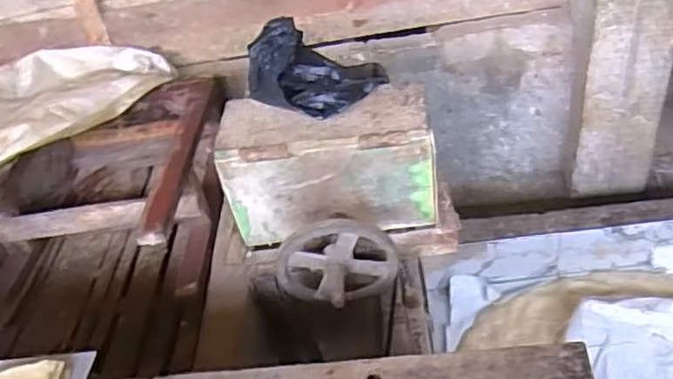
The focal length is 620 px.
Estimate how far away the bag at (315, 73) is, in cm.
106.6
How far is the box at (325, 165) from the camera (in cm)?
108.1
